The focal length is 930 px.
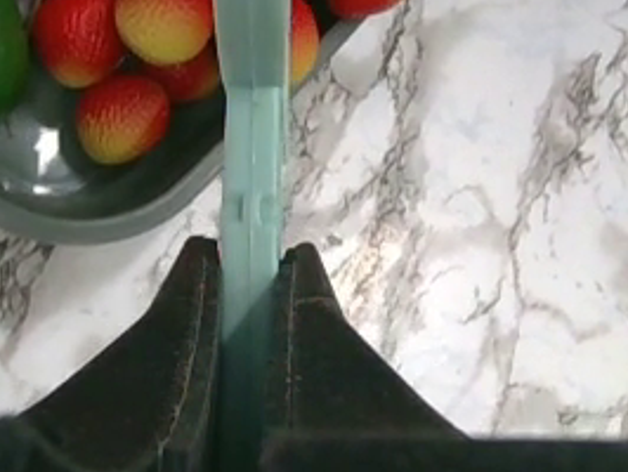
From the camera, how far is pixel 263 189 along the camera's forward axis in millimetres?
124

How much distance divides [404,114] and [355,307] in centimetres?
10.2

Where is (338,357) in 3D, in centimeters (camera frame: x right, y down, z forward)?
(0.2, 1.2, 9.6)

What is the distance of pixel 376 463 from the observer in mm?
38

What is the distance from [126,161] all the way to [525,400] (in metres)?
0.23

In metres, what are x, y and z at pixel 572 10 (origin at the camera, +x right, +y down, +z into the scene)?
(0.148, -0.129, 0.521)

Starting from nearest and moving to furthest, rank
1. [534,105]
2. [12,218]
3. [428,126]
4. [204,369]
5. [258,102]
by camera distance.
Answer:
1. [204,369]
2. [258,102]
3. [12,218]
4. [428,126]
5. [534,105]

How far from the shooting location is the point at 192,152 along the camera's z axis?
14.73 inches

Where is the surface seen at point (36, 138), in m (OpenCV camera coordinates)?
(-0.114, -0.040, 0.376)

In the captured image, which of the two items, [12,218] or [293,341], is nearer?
[293,341]

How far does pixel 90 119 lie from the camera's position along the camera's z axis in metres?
0.36

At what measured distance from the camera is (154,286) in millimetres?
392

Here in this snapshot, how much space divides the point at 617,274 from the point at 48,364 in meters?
0.30

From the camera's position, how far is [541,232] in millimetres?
485

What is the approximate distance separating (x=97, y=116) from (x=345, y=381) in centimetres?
29.0

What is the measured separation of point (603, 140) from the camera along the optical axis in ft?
1.68

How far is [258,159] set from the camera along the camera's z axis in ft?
0.41

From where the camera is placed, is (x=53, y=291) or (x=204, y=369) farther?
(x=53, y=291)

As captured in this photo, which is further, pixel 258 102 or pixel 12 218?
pixel 12 218

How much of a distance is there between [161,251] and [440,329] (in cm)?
14.1

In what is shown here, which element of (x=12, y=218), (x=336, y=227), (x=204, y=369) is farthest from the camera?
(x=336, y=227)

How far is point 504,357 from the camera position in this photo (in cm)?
46.1

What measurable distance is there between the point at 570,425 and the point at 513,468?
45.8 cm
